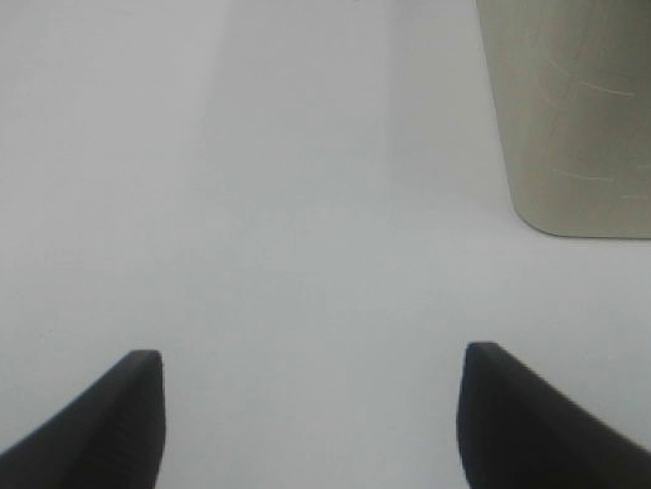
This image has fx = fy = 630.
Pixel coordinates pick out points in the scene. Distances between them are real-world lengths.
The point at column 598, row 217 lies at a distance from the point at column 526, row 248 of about 1.8 in.
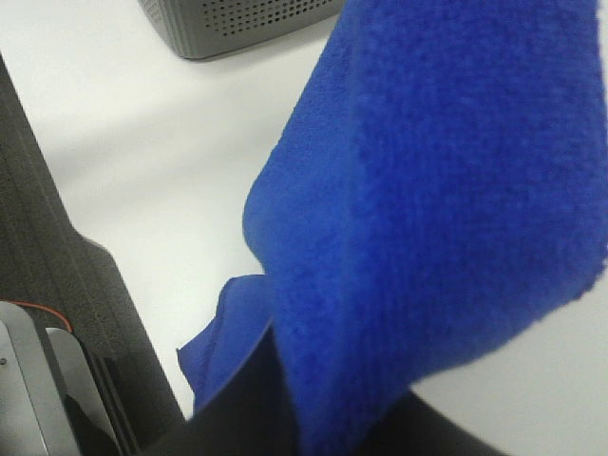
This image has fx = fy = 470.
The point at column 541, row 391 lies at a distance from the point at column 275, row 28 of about 20.0 in.
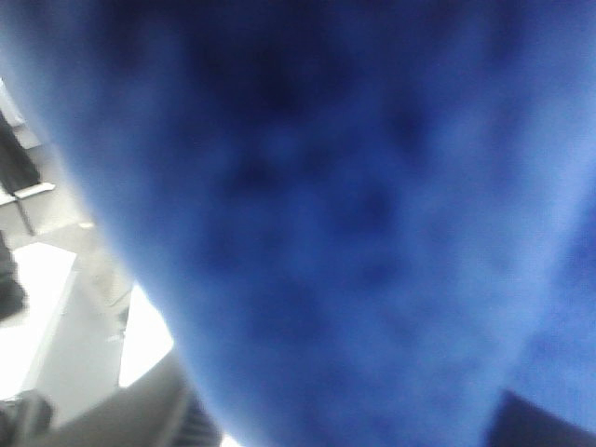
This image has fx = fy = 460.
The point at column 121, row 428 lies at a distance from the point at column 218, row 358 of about 0.7 in.
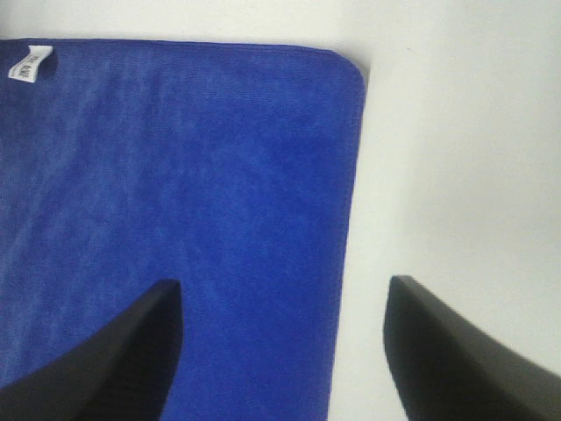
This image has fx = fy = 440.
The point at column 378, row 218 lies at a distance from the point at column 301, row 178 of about 2.2 in.
